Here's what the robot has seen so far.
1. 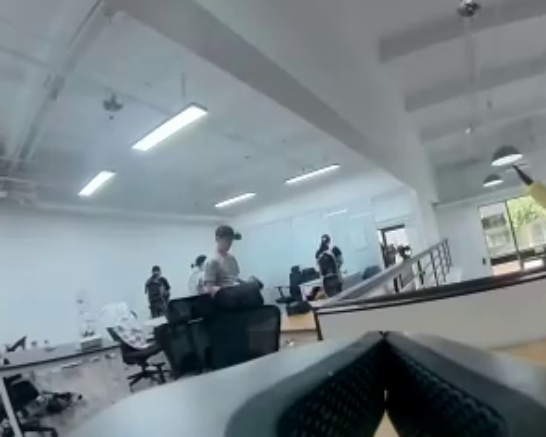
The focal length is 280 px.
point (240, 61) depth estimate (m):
1.3
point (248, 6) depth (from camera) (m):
1.2
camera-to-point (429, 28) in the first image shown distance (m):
2.8
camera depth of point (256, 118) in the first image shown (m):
4.9
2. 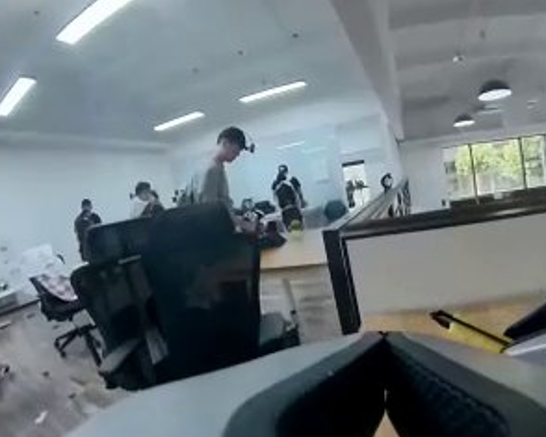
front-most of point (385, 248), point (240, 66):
point (385, 248)
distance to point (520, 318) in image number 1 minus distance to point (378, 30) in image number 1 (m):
-2.1
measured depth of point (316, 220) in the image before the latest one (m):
6.8
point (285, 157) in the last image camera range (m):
6.0
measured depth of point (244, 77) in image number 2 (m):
5.7
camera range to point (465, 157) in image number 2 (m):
5.4
